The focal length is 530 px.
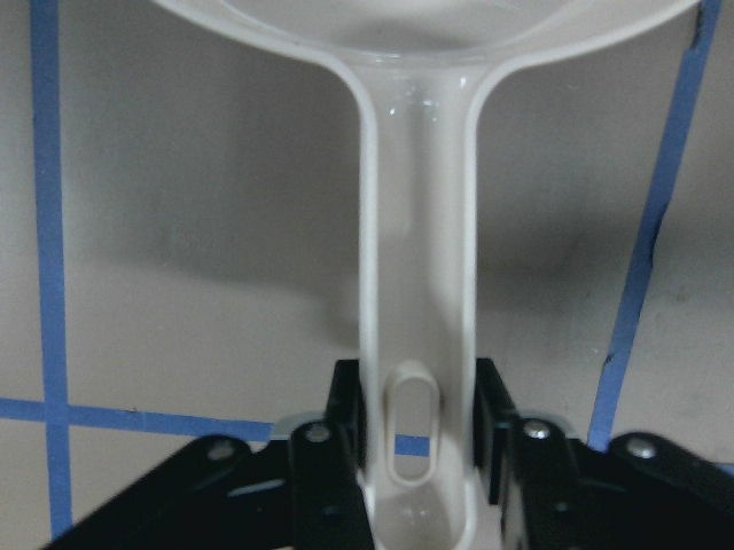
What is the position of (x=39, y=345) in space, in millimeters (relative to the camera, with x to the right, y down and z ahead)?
(-139, 30, 221)

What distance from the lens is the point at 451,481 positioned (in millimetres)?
153

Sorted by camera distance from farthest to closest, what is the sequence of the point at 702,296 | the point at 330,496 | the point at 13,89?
the point at 702,296 > the point at 13,89 > the point at 330,496

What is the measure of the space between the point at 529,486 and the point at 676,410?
7.24 inches

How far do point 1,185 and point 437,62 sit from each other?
17.4 cm

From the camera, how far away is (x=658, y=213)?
218 millimetres

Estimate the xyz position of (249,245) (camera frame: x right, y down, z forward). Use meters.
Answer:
(-0.050, -0.011, 0.215)

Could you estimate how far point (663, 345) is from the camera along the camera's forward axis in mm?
230

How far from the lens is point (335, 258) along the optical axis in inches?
8.54

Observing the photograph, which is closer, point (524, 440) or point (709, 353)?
point (524, 440)

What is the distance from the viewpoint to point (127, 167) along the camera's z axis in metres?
0.208

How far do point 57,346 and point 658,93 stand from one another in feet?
0.869

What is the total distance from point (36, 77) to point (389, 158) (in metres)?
0.142

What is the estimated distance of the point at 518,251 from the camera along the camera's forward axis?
0.219 m

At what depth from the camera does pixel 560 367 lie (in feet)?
0.756

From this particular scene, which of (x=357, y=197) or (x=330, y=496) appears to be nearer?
(x=330, y=496)

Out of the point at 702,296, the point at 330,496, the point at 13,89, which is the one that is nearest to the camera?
the point at 330,496

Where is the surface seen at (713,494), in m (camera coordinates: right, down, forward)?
(0.059, 0.038, 0.092)

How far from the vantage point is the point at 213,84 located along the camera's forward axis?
0.203 m

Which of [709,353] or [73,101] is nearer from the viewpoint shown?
[73,101]

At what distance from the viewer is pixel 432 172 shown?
6.51 inches

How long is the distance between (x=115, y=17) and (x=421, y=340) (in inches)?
6.47

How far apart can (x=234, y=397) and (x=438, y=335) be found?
11.0 cm
